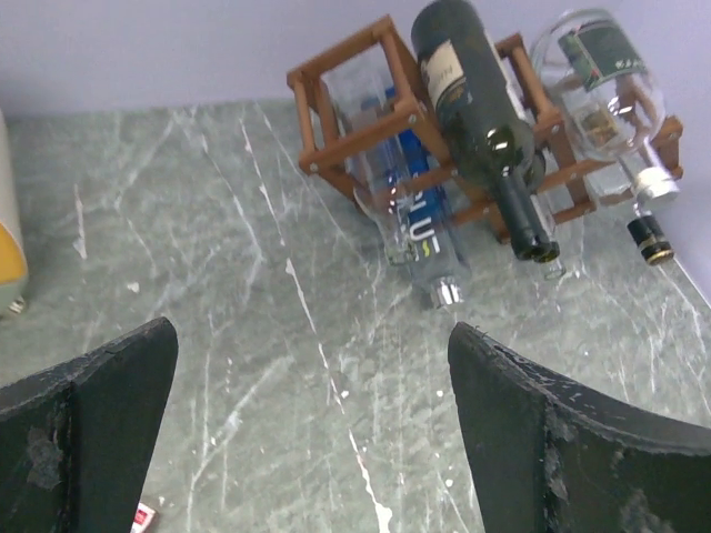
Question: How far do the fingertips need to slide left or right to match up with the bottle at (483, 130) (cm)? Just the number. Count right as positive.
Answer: +13.7

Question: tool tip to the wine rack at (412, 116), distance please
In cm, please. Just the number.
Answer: 32.7

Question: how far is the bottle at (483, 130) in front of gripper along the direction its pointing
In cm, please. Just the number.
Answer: 27.9

